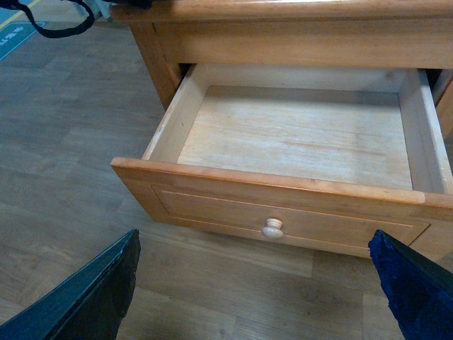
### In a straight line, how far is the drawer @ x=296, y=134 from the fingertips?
35.2 cm.

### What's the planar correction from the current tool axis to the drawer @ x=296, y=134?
Right: 9.7 cm and down: 9.4 cm.

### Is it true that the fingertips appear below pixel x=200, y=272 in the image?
No.

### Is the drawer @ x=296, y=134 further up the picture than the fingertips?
Yes.

